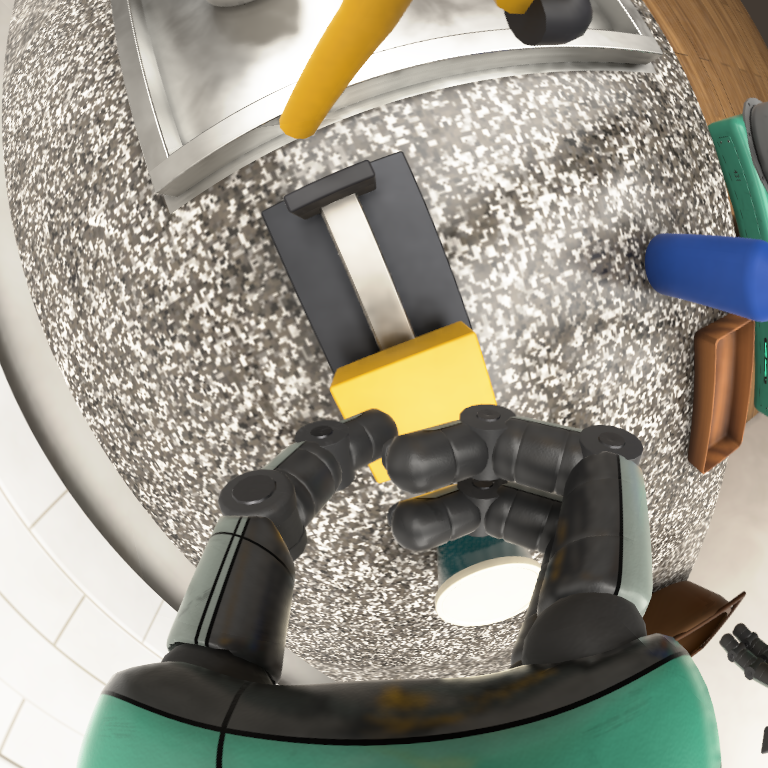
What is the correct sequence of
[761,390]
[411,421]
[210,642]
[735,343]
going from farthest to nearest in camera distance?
[761,390], [735,343], [411,421], [210,642]

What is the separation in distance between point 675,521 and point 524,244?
1.555 ft

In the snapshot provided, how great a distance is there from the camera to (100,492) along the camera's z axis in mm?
389

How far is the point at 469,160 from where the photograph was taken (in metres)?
0.206

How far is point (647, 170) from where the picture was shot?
19.6 cm

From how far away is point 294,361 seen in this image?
0.857 ft

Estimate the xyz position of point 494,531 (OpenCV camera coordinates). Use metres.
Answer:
(0.032, 0.043, 0.089)

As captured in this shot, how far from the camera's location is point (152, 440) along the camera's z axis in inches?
11.39

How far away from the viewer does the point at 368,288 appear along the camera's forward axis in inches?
7.68

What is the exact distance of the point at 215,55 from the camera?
0.163 metres

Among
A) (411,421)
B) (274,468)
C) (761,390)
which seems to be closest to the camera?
(274,468)

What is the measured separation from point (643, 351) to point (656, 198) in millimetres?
147

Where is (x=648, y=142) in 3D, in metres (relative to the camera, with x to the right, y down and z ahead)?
(0.241, -0.220, 0.185)

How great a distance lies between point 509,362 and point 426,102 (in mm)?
215

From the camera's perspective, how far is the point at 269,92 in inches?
7.18

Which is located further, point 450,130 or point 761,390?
point 761,390

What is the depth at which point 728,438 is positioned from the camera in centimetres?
28.5

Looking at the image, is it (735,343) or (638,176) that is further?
(735,343)

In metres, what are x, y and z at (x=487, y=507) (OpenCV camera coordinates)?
(0.030, 0.036, 0.091)

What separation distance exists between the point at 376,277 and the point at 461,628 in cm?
49.5

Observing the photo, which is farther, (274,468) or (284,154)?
(284,154)

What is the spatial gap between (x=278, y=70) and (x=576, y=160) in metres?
0.246

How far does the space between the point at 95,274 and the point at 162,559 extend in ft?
1.593
